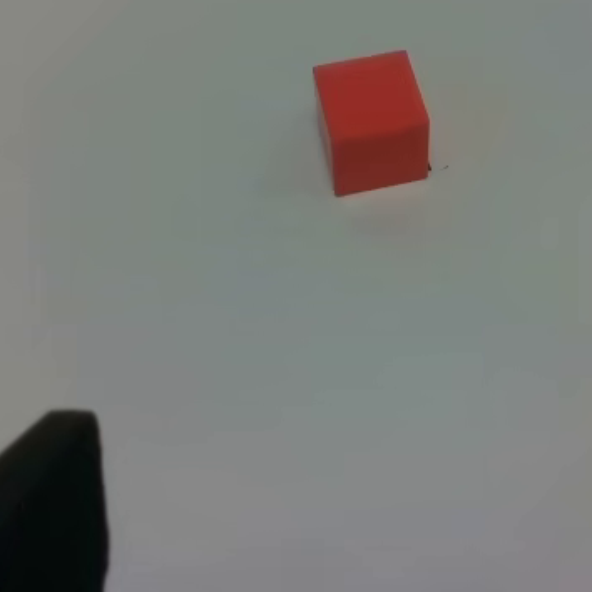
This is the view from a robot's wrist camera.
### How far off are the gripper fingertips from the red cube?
28.7 cm

